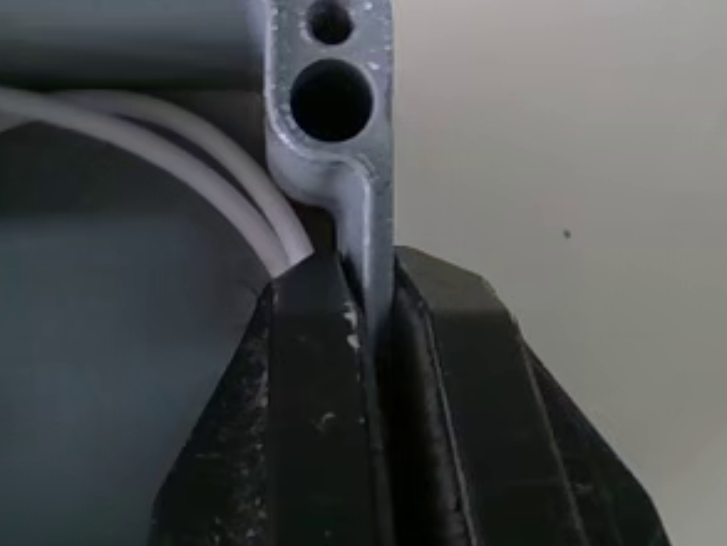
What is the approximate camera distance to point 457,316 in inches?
3.05

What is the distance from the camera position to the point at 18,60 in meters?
0.102

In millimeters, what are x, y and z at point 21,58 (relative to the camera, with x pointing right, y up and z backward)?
(-37, 23, -101)

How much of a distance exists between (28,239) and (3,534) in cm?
3.6

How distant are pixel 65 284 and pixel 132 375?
1.3 cm

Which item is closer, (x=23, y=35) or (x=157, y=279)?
(x=23, y=35)

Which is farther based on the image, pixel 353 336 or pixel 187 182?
pixel 187 182

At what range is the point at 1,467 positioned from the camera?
0.115 metres

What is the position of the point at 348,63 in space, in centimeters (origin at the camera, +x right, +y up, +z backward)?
(-0.1, 1.8, -8.2)

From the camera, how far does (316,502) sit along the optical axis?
0.062 metres

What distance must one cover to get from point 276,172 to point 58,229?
0.112ft

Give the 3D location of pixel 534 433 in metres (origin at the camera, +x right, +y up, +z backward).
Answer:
(0.012, -0.011, -0.069)

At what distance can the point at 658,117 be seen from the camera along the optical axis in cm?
13.4

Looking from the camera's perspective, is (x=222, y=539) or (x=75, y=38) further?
(x=75, y=38)

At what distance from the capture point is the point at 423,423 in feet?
0.238

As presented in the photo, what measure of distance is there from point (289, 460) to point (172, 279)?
54mm

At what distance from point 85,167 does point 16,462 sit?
0.036 metres

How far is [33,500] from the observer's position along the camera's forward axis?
4.53 inches

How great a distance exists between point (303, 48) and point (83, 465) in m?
0.060

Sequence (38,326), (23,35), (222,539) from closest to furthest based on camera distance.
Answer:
(222,539), (23,35), (38,326)

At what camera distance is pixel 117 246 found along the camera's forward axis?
0.114 meters

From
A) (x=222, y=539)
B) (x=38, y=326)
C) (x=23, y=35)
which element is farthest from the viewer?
(x=38, y=326)

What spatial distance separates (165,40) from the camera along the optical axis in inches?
3.75
